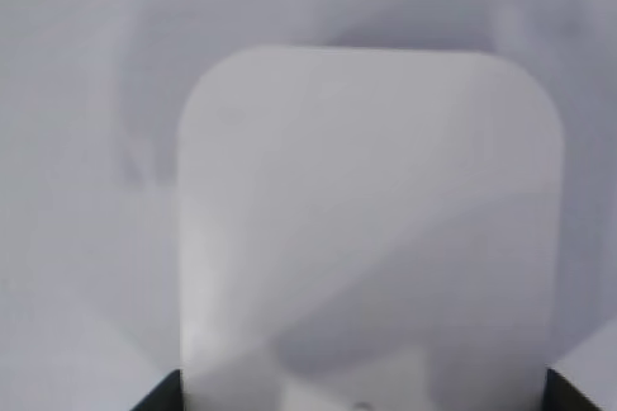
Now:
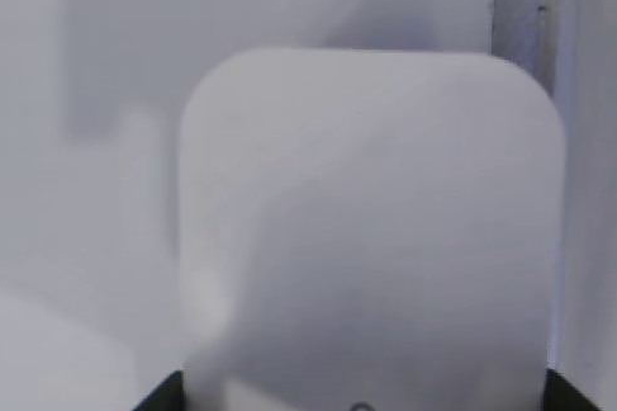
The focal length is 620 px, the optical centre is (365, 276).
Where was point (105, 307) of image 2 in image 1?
out of view
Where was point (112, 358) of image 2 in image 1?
out of view
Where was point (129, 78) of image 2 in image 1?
out of view
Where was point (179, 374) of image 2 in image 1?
on the gripper
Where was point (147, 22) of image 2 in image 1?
out of view
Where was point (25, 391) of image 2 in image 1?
out of view
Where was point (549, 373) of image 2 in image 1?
on the gripper
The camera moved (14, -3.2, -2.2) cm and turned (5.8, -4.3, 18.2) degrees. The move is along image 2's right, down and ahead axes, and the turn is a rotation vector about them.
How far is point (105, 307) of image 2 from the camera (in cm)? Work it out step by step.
Same point in image 1: out of view, so can't triangulate
Depth ≈ 14.3 cm
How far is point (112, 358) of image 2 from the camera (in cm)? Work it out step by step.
Same point in image 1: out of view, so can't triangulate
Depth ≈ 14.6 cm
